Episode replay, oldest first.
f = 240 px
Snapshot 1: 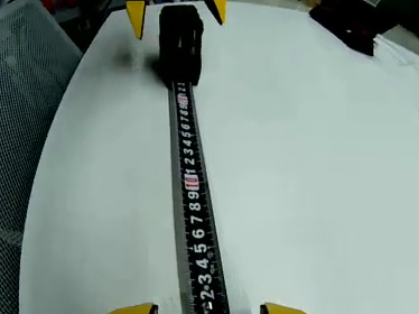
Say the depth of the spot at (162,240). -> 152 mm.
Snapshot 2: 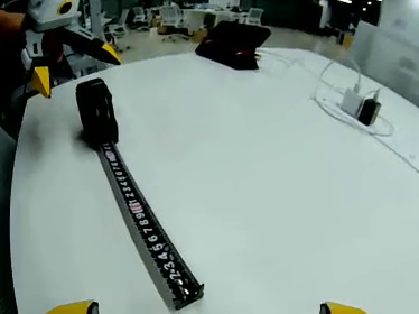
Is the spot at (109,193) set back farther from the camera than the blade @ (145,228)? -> Yes.
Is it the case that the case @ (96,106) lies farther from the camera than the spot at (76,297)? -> Yes.
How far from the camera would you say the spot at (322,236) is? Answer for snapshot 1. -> 160 mm.
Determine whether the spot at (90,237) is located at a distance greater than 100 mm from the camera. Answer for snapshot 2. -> Yes.
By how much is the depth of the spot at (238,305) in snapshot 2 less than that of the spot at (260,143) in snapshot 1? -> 60 mm.
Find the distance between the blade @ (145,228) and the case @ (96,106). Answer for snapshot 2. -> 188 mm.
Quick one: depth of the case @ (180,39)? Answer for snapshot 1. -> 241 mm.
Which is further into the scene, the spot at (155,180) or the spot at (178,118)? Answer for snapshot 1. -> The spot at (178,118).
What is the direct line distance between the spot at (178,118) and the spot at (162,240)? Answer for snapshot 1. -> 114 mm.
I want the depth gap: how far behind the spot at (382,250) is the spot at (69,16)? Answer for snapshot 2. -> 101 mm.
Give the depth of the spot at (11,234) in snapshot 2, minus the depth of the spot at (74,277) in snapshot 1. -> 46 mm.
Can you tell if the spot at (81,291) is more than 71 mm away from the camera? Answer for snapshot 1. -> Yes.
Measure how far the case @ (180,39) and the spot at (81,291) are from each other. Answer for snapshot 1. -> 255 mm.
